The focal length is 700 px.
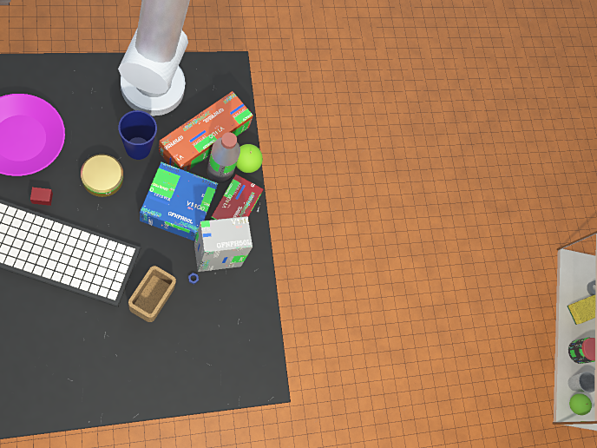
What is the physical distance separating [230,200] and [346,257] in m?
0.947

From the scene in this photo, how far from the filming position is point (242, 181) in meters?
1.512

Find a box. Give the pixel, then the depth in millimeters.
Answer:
[204, 132], 1482 millimeters

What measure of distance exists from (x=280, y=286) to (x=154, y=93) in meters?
1.003

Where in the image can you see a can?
(101,175)

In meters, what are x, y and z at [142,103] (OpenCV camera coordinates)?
(-0.335, -0.258, 1.504)

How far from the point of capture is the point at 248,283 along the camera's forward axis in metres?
1.478

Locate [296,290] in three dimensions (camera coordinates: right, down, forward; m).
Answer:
(-0.007, 0.218, 2.307)

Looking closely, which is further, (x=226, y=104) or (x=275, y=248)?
(x=275, y=248)

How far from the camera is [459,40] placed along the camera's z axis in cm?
272.5

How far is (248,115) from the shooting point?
4.969ft

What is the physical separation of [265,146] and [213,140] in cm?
95.4

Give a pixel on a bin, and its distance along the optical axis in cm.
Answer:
(152, 293), 142.7 cm

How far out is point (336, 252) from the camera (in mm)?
2373

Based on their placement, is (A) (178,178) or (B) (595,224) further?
(B) (595,224)

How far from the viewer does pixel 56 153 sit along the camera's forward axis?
4.746ft

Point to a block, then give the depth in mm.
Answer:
[41, 196], 1412 mm

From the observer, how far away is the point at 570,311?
97.22 inches

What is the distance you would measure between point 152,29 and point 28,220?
1.528ft

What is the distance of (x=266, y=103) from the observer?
8.119 ft

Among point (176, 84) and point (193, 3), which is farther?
point (193, 3)
